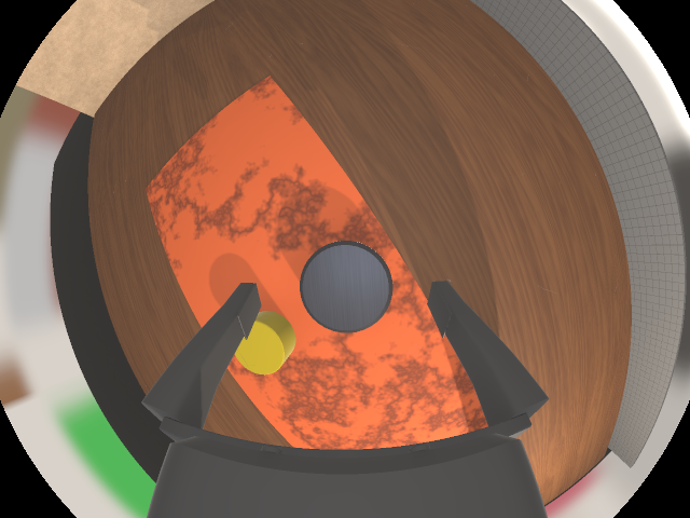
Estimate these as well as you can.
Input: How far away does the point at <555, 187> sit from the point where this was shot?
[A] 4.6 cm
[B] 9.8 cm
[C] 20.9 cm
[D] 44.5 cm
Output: C
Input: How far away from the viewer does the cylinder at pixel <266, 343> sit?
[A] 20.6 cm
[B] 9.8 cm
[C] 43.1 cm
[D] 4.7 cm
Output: A
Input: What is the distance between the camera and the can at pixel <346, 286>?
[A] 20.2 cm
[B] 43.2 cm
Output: A
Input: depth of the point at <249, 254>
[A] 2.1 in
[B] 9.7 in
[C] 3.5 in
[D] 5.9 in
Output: B
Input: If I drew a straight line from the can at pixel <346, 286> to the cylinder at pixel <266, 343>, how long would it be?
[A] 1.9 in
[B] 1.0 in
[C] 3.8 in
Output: C
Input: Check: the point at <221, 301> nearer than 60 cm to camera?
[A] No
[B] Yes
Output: B
